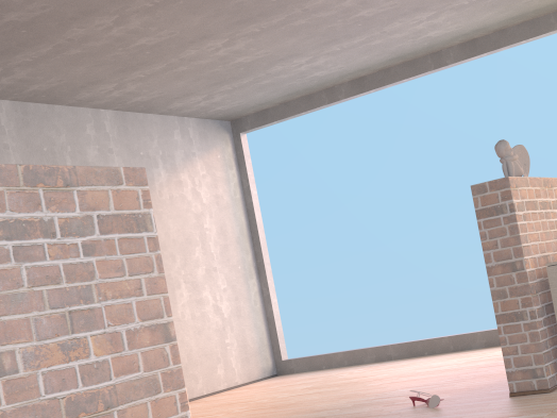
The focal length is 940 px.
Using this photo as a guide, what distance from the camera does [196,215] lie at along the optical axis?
27.5 feet

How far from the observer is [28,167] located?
2.12m

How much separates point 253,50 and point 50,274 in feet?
16.1

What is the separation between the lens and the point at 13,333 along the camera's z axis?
199 centimetres

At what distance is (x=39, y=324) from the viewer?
2.05 meters

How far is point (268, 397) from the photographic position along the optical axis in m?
6.88

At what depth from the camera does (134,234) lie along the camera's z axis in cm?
235

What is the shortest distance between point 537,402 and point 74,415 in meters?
2.73

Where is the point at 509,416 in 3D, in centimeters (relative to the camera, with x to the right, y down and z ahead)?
(99, 89, 397)

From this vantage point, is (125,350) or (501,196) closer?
(125,350)

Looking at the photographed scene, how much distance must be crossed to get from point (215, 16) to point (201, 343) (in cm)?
318

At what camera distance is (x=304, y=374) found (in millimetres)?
8374

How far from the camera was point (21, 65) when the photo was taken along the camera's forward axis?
617 cm

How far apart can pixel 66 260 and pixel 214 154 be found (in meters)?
6.67

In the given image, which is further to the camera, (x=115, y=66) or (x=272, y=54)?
(x=272, y=54)

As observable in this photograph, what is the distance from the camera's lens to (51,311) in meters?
2.08

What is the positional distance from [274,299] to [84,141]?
250cm

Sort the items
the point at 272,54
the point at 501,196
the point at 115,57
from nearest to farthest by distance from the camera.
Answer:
1. the point at 501,196
2. the point at 115,57
3. the point at 272,54

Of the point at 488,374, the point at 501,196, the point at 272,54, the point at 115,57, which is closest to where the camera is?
the point at 501,196

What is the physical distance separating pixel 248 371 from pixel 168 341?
625cm

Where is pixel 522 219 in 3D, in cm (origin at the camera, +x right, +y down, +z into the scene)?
(119, 5, 460)

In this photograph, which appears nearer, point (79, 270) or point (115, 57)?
point (79, 270)

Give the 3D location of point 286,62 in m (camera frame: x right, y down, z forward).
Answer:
(0.06, -1.12, 7.33)
